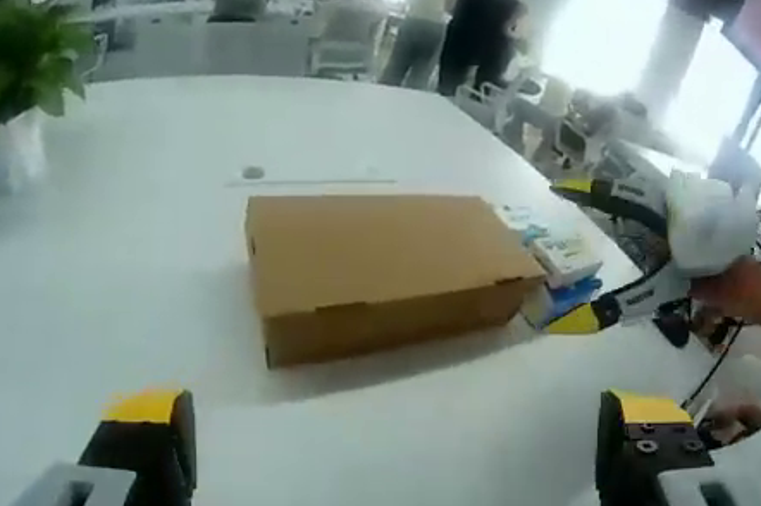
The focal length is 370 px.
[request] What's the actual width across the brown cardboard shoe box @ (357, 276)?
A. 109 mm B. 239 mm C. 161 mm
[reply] C.
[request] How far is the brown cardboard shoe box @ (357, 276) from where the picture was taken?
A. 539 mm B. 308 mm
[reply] B.
